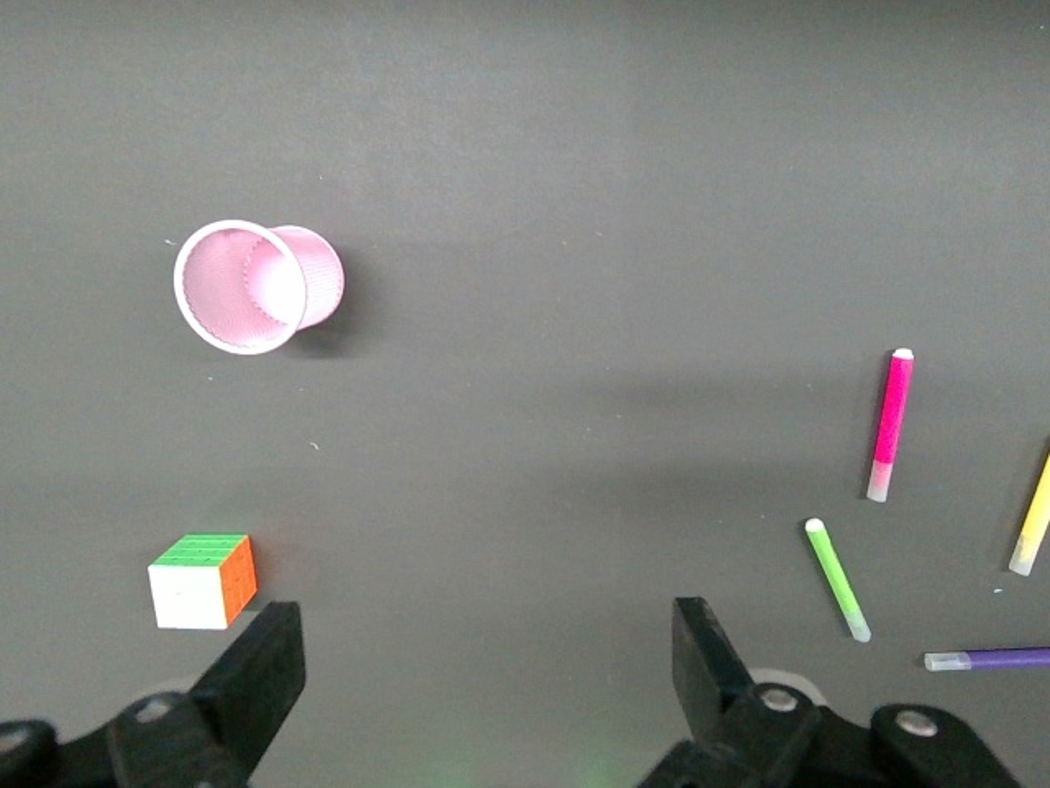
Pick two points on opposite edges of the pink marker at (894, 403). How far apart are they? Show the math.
Actual span ≈ 13.6 cm
Edge pixels: (877, 501), (904, 348)
Span in pixels = √((904 - 877)² + (501 - 348)²) = 155 px
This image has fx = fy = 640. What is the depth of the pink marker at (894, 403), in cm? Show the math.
Distance from the camera = focal length × actual span / span in pixels = 640 × 13.6 / 155 = 56.2 cm
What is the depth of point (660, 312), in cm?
51.8
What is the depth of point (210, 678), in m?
0.117
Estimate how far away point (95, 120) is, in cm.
49.3
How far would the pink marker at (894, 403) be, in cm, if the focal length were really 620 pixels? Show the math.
Distance from the camera = focal length × actual span / span in pixels = 620 × 13.6 / 155 = 54.4 cm
